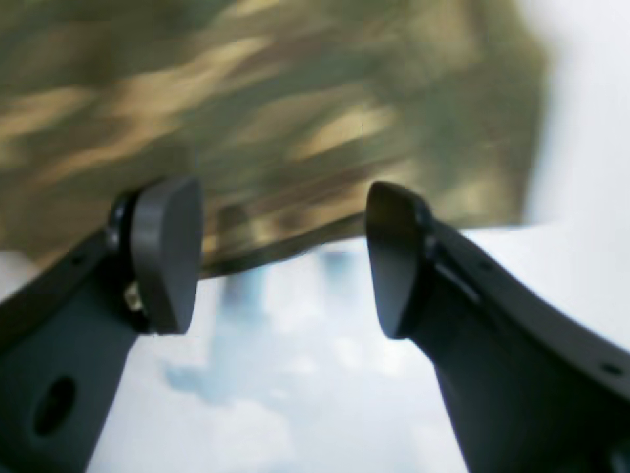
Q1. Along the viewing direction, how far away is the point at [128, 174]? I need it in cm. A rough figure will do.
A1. about 16 cm

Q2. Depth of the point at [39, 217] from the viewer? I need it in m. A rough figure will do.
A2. about 0.16 m

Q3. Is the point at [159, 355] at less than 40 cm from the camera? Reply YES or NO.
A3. YES

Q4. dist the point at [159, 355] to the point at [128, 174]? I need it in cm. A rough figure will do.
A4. about 9 cm

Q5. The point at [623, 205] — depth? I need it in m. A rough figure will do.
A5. about 0.17 m

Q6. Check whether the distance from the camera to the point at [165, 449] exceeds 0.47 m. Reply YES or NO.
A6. NO

